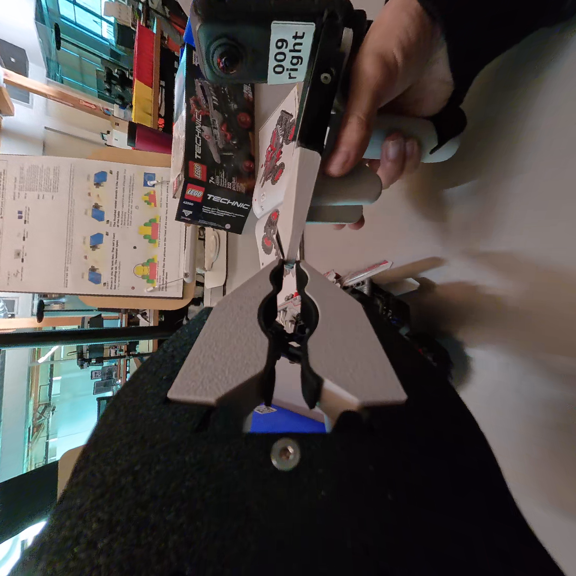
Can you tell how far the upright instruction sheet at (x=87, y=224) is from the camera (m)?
0.507m
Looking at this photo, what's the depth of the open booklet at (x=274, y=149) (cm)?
44.8cm
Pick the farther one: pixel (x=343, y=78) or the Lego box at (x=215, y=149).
The Lego box at (x=215, y=149)
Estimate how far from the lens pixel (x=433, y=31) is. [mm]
144mm
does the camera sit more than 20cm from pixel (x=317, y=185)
No
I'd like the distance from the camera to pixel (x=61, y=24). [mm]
4498mm
